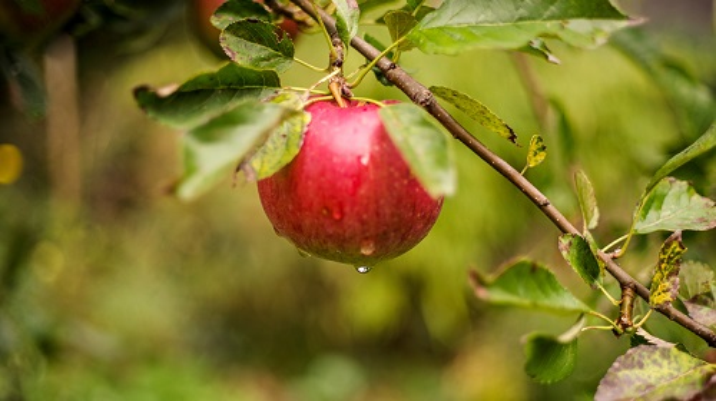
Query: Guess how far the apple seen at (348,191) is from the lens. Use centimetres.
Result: 46.2
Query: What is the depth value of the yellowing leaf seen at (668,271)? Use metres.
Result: 0.482
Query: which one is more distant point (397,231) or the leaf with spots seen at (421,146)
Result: point (397,231)
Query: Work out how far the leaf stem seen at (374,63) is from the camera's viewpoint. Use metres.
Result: 0.469
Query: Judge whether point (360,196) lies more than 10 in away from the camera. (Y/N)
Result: Y
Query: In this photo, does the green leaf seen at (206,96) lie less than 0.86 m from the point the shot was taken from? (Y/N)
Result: Y
